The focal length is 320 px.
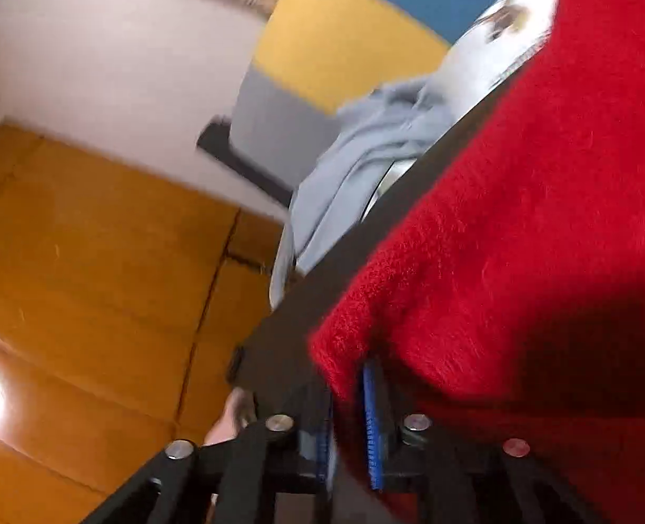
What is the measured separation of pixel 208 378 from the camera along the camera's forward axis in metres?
1.239

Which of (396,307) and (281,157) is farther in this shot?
(281,157)

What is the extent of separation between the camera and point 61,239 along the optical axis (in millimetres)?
1135

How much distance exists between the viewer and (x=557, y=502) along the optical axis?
0.125 feet

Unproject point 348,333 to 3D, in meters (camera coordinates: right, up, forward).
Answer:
(0.009, -0.024, 0.107)

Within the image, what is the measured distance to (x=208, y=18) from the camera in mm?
865

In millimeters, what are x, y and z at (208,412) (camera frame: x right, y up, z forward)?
(-477, -613, 1184)

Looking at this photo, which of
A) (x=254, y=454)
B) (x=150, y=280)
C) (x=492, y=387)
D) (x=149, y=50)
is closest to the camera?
(x=254, y=454)

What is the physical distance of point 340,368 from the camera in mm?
101

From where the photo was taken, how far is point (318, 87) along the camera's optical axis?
0.818 metres

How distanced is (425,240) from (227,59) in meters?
1.233

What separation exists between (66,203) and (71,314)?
562mm

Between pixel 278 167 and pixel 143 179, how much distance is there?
871mm

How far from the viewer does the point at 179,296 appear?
1.323m

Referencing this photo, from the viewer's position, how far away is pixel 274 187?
1176mm

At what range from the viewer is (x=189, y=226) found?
4.882ft

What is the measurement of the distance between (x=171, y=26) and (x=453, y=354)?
134.5cm

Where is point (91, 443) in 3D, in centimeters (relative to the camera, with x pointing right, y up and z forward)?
(-92.8, -69.9, 88.9)

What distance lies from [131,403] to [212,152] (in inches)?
41.23

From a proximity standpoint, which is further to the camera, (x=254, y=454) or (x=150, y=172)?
(x=150, y=172)

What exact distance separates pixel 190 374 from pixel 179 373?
4.8 cm

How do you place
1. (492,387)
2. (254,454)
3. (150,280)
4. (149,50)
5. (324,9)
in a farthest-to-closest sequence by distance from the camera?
(150,280) > (149,50) > (324,9) > (492,387) > (254,454)

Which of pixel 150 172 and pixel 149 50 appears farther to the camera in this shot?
pixel 150 172
